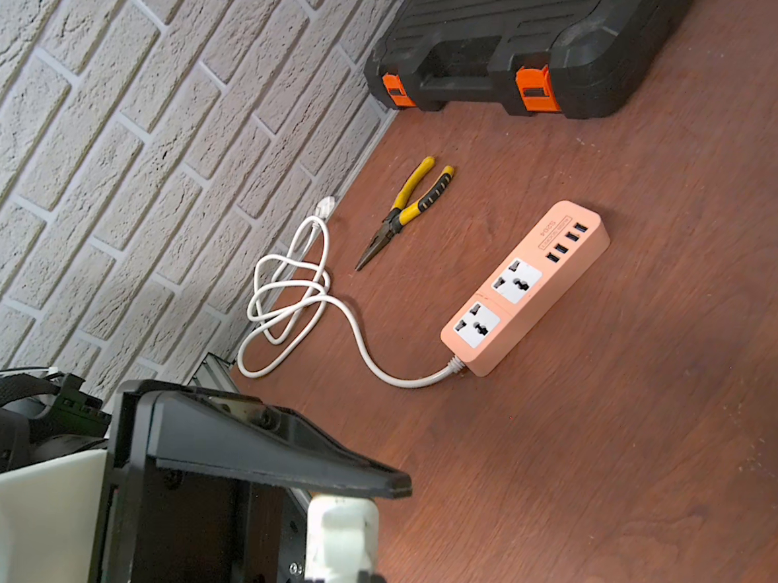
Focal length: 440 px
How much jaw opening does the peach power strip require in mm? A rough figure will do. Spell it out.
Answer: fifty-six millimetres
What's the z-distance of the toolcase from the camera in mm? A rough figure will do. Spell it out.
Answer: four hundred thirty-nine millimetres
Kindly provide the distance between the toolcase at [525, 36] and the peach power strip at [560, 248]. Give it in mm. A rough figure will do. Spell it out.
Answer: two hundred thirteen millimetres
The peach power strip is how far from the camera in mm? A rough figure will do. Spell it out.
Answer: three hundred eighty-eight millimetres
